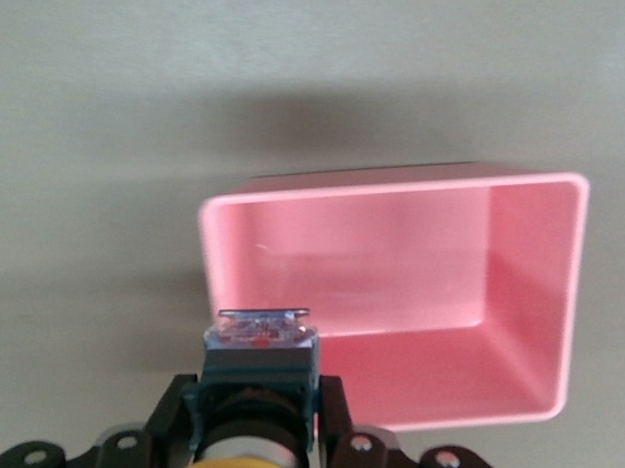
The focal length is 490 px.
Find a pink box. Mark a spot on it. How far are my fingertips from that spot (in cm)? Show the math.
Where the fingertips would meet: at (260, 405), depth: about 16.4 cm
Pink box: at (433, 273), depth: about 26.5 cm
Forward = object depth - fingertip depth = 26.5 - 16.4 = 10.1 cm
Right of the fingertips: about 8.8 cm
Down from the fingertips: about -3.5 cm
Straight-line distance = sqrt(forward^2 + right^2 + down^2) = sqrt(10.1^2 + 8.8^2 + (-3.5)^2) = 13.8 cm
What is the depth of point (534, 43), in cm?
23.5
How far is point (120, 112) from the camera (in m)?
0.240
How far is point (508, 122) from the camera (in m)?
0.246
